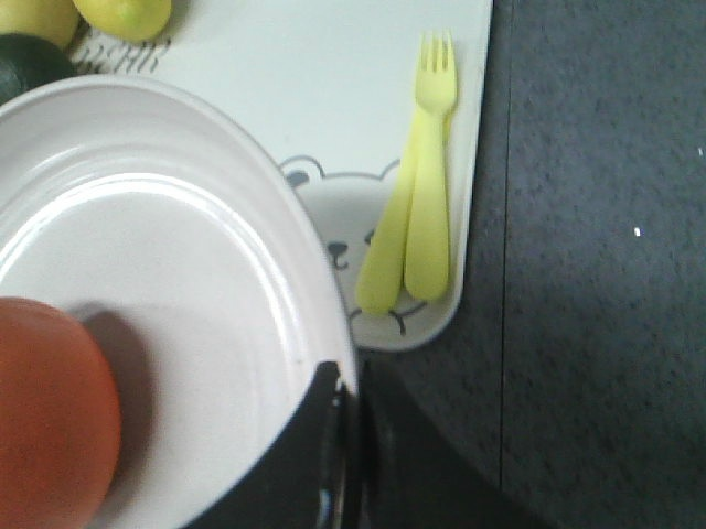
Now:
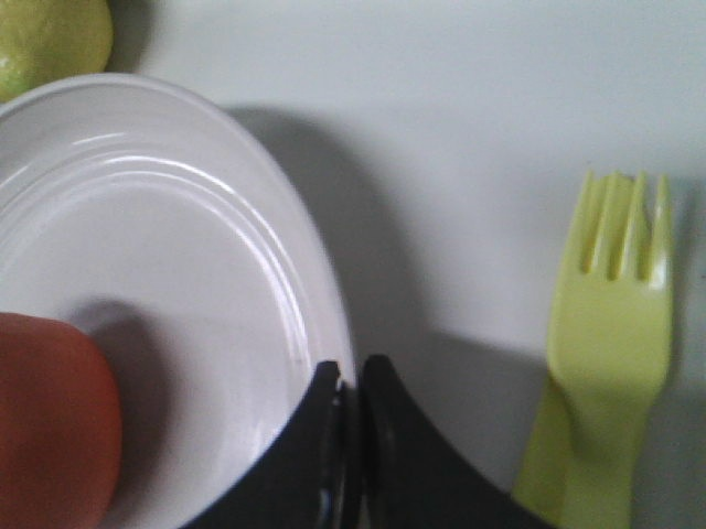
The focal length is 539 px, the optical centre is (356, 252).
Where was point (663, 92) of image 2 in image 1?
[454, 20]
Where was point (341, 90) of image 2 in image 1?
[322, 32]
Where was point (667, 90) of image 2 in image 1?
[455, 20]
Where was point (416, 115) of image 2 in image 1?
[359, 38]
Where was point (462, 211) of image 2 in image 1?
[382, 70]
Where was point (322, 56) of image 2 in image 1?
[311, 19]
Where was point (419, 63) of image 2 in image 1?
[359, 19]
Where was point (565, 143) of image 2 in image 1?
[420, 41]
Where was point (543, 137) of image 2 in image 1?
[412, 40]
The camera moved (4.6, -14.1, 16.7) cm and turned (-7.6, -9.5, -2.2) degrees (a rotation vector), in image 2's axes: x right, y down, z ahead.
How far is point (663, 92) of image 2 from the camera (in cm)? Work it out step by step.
In image 1: (454, 20)
Lens distortion: small
Corrected for the turn = (454, 20) rotated by (7.6, 9.5, 2.2) degrees = (573, -79)
Parallax in y = -79 - 92 = -171 px
Pixels from centre = -79 - 252 = -331 px
Depth = (focal length * move down - pixels from centre * move ahead) / parallax = (539 * (-14.1) - (-331) * 16.7) / (-171) = (-7599.9 - (-5527.7)) / (-171) = -2072.2 / (-171) = 12.1 cm
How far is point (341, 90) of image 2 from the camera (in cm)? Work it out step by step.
In image 1: (322, 32)
Lens distortion: small
Corrected for the turn = (322, 32) rotated by (7.6, 9.5, 2.2) degrees = (423, -58)
Parallax in y = -58 - 90 = -148 px
Pixels from centre = -58 - 252 = -310 px
Depth = (focal length * move down - pixels from centre * move ahead) / parallax = (539 * (-14.1) - (-310) * 16.7) / (-148) = (-7599.9 - (-5177)) / (-148) = -2422.9 / (-148) = 16.4 cm
